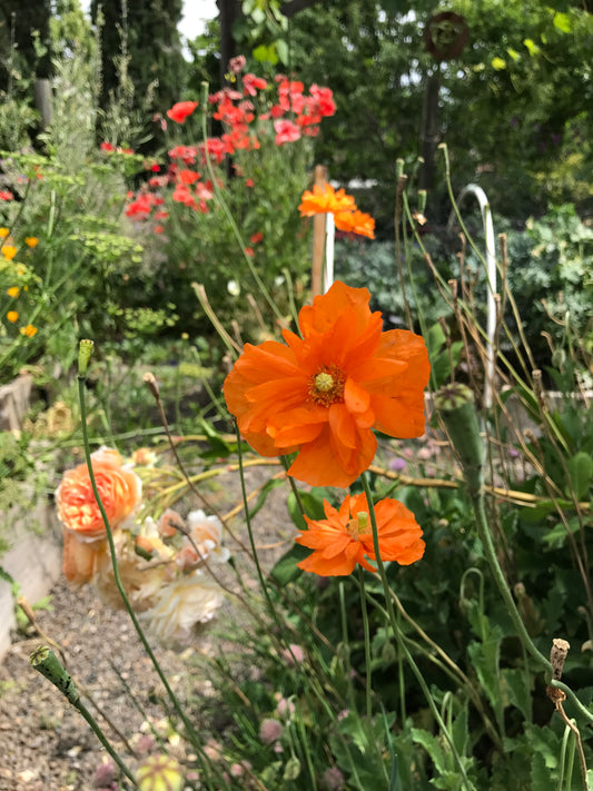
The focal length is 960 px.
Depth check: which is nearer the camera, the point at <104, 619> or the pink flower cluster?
the point at <104, 619>
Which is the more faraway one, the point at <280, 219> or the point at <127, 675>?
the point at <280, 219>
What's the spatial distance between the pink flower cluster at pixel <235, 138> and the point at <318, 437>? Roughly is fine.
~1582 mm
